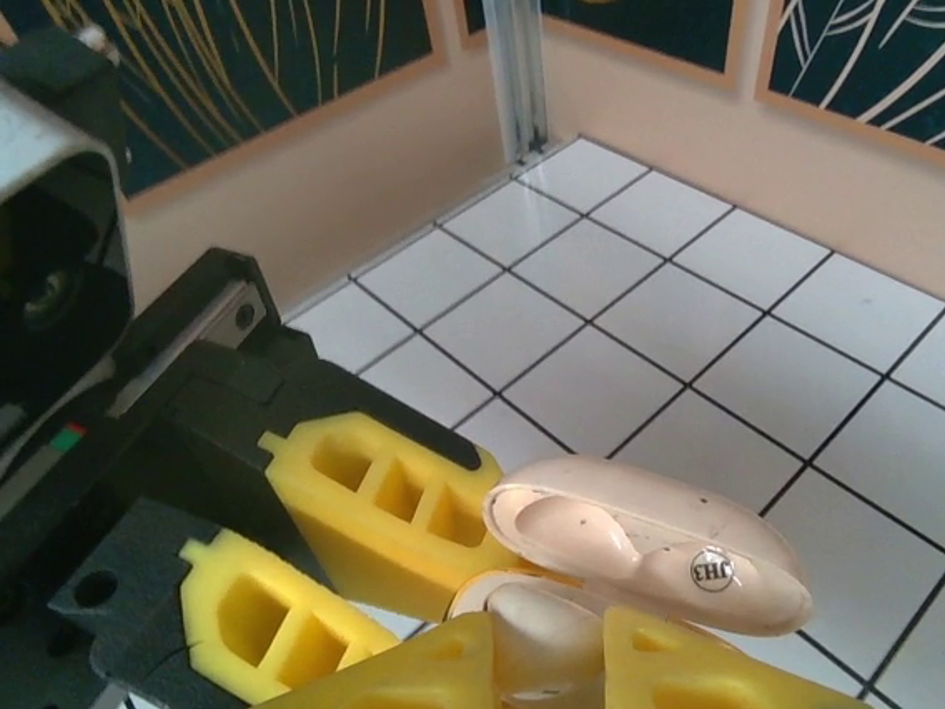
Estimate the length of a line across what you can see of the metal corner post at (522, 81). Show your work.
Real size ≈ 5.2 cm
Edge pixels: (495, 83), (543, 80)
Size in pixels = √((543 - 495)² + (83 - 80)²) = 48 px
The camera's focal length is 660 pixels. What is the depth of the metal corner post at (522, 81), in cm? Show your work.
Distance from the camera = focal length · real size / size in pixels = 660 · 5.2 / 48 = 71.5 cm
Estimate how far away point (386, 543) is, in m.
0.12
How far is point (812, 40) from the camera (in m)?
0.47
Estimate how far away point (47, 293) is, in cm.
7.8
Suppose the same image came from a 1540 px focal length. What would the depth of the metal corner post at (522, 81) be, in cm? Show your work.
Distance from the camera = focal length · real size / size in pixels = 1540 · 5.2 / 48 = 166.8 cm
